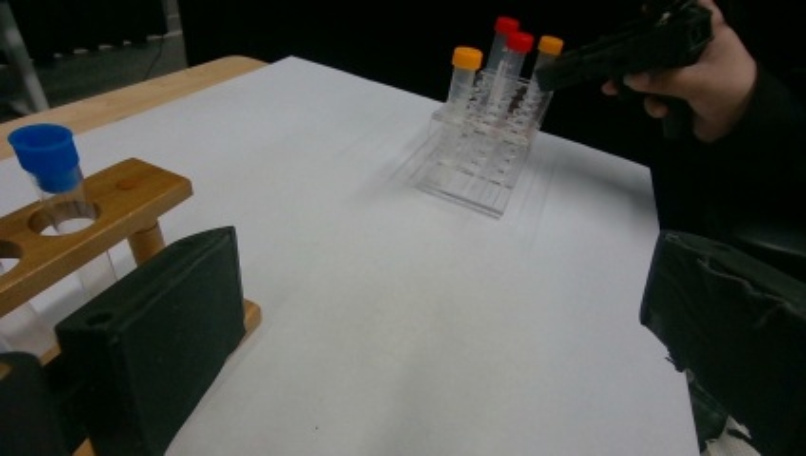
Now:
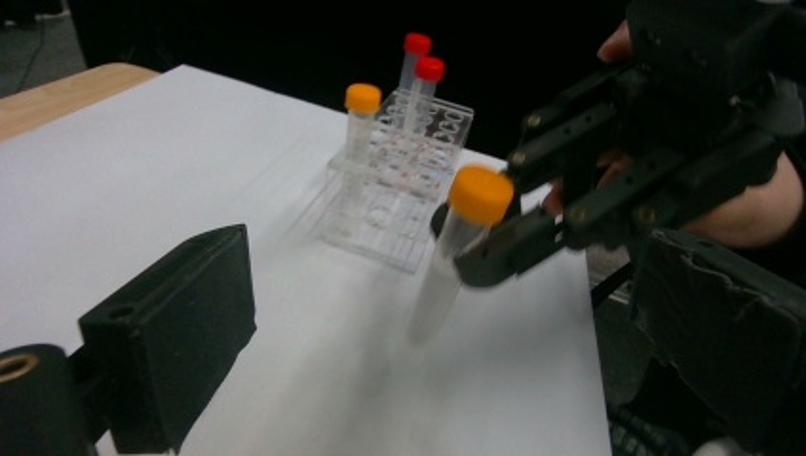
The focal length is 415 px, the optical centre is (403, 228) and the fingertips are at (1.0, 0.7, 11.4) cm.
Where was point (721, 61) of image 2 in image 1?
out of view
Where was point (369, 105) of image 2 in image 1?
[473, 62]
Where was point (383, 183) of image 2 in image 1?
[478, 132]
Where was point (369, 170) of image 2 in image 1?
[467, 120]
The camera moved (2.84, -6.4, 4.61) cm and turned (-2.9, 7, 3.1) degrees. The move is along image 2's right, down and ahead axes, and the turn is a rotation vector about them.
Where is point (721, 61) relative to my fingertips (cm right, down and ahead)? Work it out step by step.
Same point in image 1: out of view, so can't triangulate
Estimated depth ≈ 13.7 cm
Right of the camera ≈ 10.7 cm
Down from the camera ≈ -5.6 cm
From the fingertips = (right, down, depth) − fingertips = (10.7, -5.6, 13.7) − (1.0, 0.7, 11.4) = (9.7, -6.3, 2.3) cm
Between the fingers? no
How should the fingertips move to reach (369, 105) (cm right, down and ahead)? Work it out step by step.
Same point in image 1: (473, 62)
Lens distortion: small
Corrected for the turn = (473, 62) rotated by (2.9, -7, -3.1) degrees = (413, 37)
Disparity in y = 37 − 105 = -68 px
Pixels from centre = 37 − 228 = -191 px
Depth = (focal length × move down − pixels from centre × move ahead) ÷ disparity = (415 × (-6.4) − (-191) × 4.61) ÷ (-68) = (-2656 − (-880.51)) ÷ (-68) = -1775.49 ÷ (-68) = 26.1 cm
Right of the camera = (x − centre x) × depth ÷ focal length = (369 − 403) × 26.1 ÷ 415 = -2.1 cm
Down from the camera = (y − centre y) × depth ÷ focal length = (105 − 228) × 26.1 ÷ 415 = -7.7 cm
From the fingertips = (right, down, depth) − fingertips = (-2.1, -7.7, 26.1) − (1.0, 0.7, 11.4) = (-3.1, -8.4, 14.7) cm
Between the fingers? no
